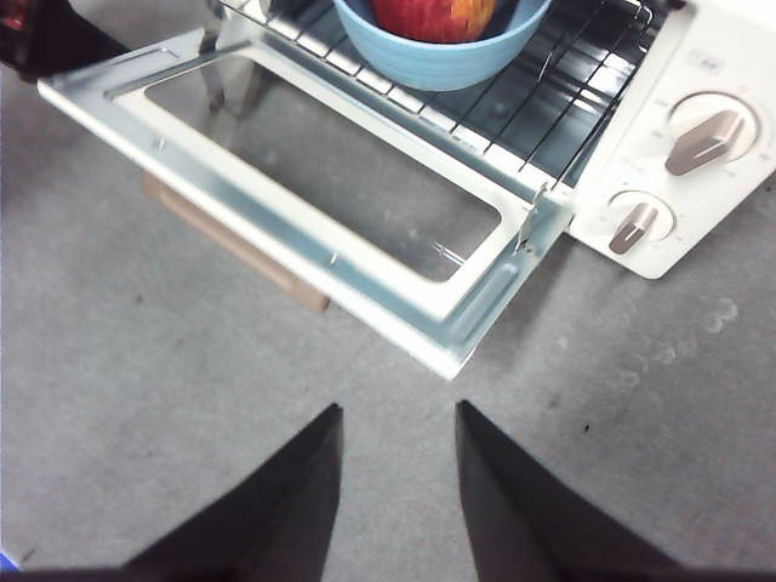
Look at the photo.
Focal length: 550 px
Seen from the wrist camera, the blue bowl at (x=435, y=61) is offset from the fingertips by 1.8 centimeters right.
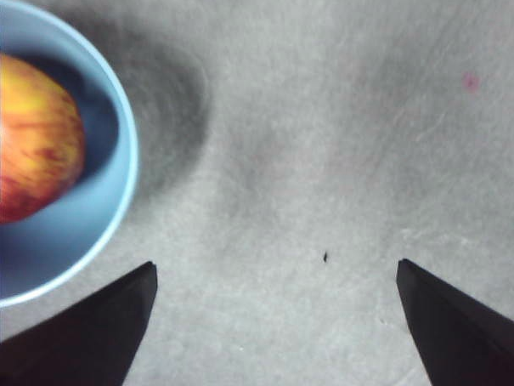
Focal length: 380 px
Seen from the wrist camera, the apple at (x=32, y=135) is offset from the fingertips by 9.1 centimeters left.
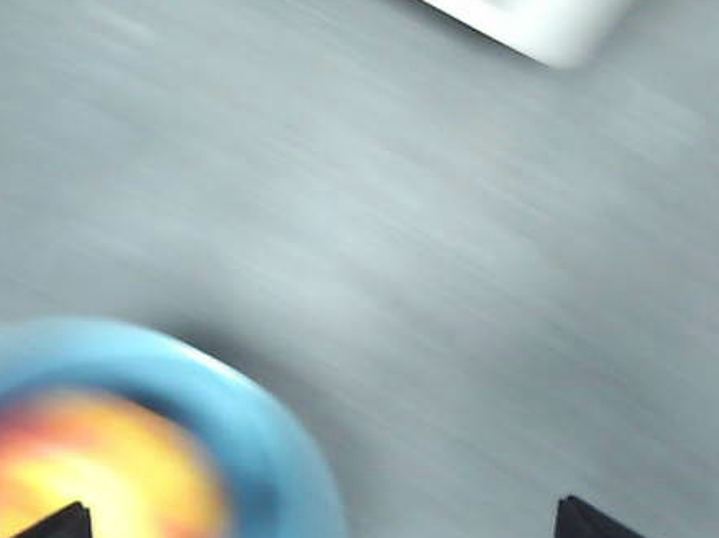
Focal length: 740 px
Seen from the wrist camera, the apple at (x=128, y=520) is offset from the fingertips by 5.0 centimeters left.
